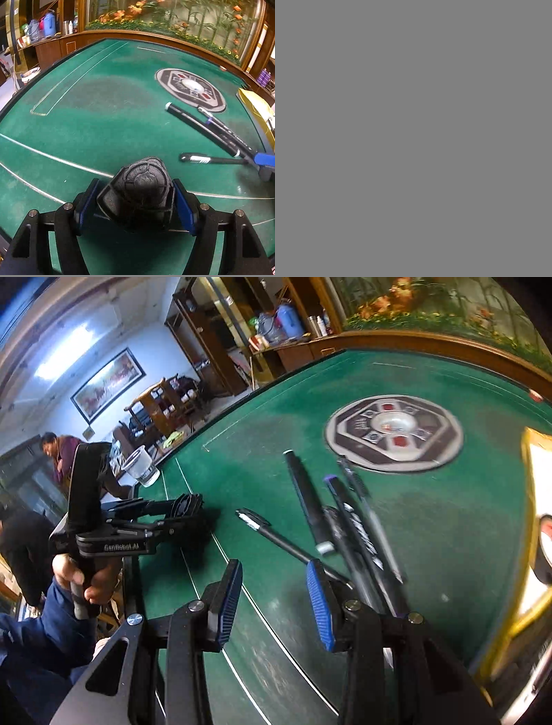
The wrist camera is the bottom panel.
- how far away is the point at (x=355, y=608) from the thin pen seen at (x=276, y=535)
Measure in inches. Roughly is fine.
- 5 in
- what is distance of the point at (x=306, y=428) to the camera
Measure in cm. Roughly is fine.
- 30 cm
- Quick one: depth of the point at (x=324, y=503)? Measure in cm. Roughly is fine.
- 20 cm
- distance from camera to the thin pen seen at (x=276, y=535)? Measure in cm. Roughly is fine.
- 19 cm
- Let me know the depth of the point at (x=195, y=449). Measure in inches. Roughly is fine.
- 17 in
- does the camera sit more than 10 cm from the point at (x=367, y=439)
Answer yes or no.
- Yes
